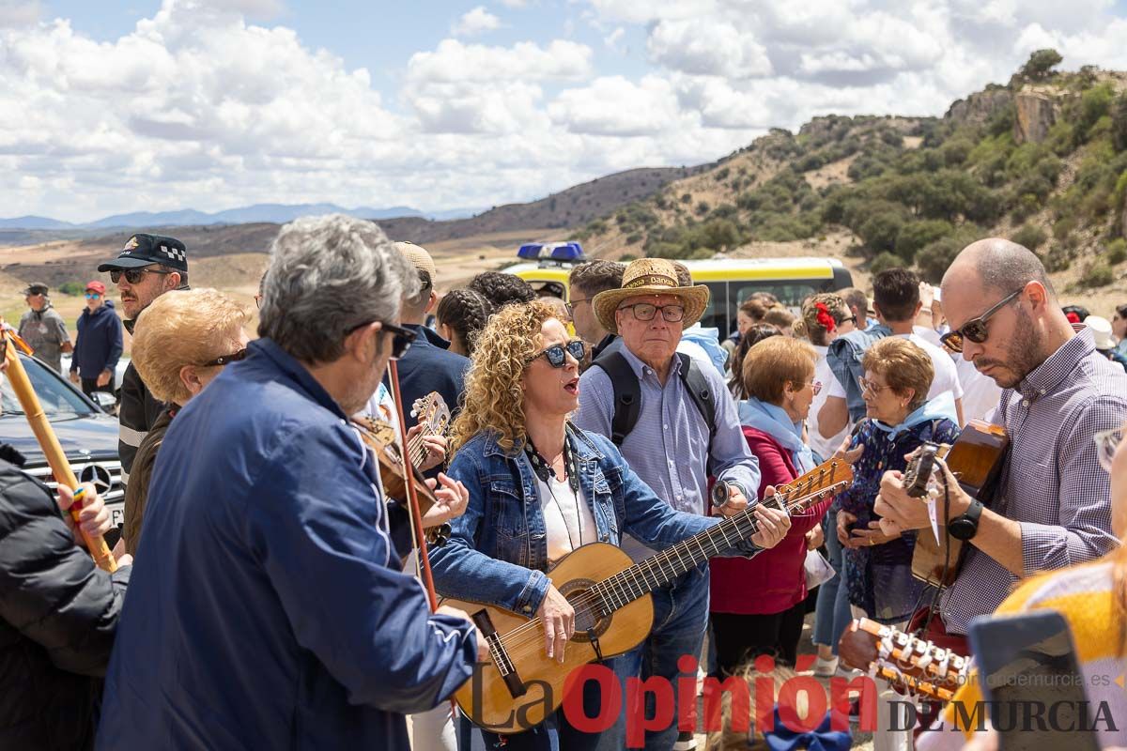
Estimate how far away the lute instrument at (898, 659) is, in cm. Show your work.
Endpoints: (842, 636), (962, 684)
True size ≈ 33.4 cm
Size in the image = √((962 - 842)² + (684 - 636)²) = 129 px
Focal length ≈ 970 px
Depth = focal length · true size / size in the image = 970 · 33.4 / 129 = 251.1 cm
